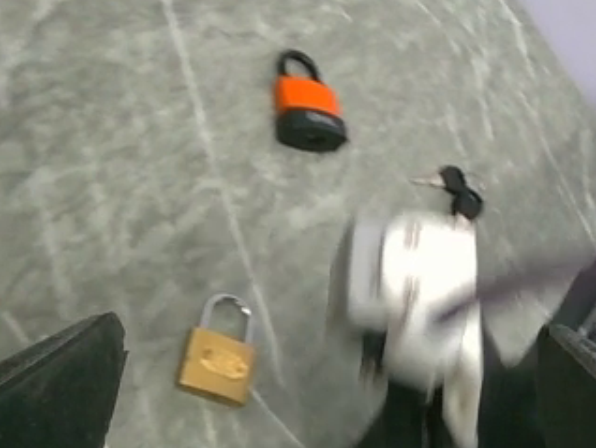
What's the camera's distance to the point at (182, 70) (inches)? roughly 17.7 inches
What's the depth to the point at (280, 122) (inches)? roughly 18.2 inches
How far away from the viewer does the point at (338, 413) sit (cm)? roughly 41.2 centimetres
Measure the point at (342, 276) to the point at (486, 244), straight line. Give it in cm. roughly 34.1 centimetres
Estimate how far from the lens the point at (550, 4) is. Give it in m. roughly 0.762 metres
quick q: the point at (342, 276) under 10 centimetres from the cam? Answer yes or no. no
